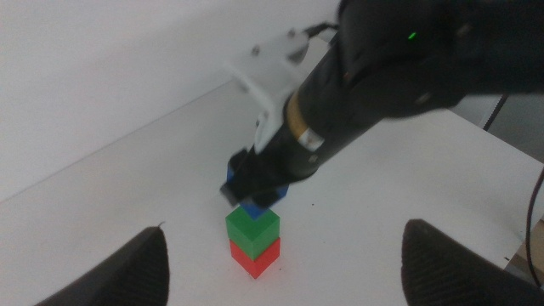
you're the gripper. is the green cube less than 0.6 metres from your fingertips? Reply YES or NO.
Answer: YES
